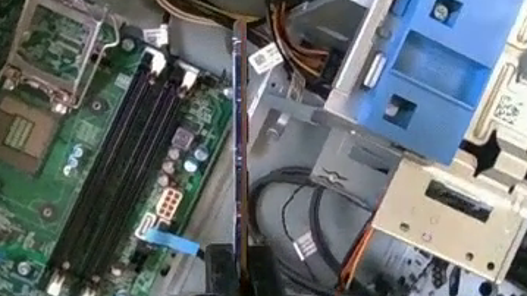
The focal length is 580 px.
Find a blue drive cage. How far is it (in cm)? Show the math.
Pixel: (442, 40)
Edges: (385, 22), (492, 71)
Span in the image = √((492 − 385)² + (71 − 22)²) = 118 px
True span ≈ 4.5 cm
Distance from the camera = focal length × true span / span in the image = 580 × 4.5 / 118 = 22.1 cm
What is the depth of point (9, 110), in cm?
36.2
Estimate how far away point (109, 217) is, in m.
0.365
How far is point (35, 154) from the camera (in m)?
0.364
